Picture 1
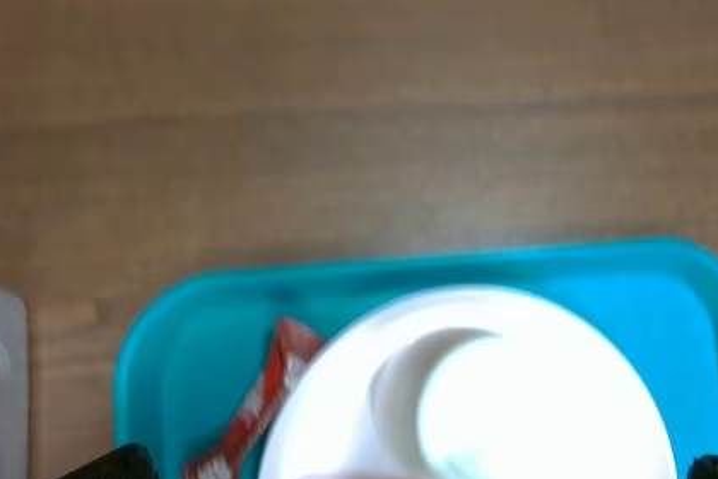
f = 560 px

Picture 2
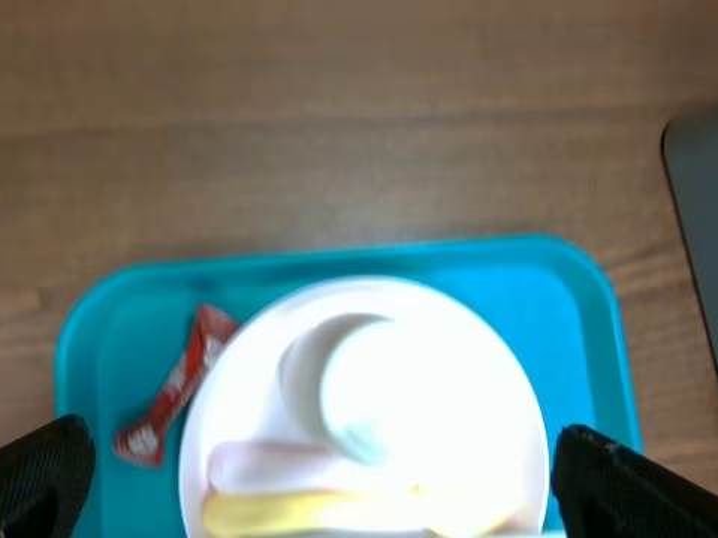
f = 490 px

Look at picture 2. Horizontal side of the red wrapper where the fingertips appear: right
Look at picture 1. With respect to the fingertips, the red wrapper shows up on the left side of the frame.
